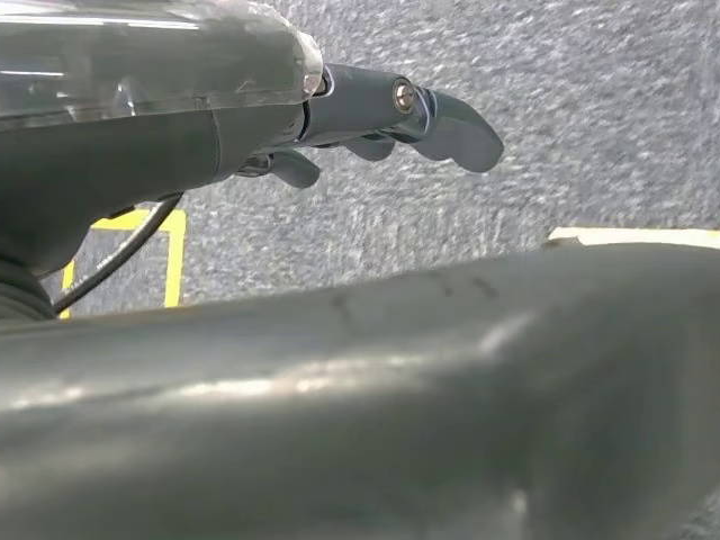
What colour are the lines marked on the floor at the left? Yellow
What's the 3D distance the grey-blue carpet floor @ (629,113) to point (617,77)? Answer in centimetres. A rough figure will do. About 2 centimetres.
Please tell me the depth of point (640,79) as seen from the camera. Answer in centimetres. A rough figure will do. About 24 centimetres.
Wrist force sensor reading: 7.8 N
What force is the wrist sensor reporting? 7.8 N
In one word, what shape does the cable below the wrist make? Curved
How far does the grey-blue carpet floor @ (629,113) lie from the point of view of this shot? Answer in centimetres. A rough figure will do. About 24 centimetres.
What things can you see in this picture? A dark robotic hand, a large smooth dark part in front, a cable, floor markings and carpet.
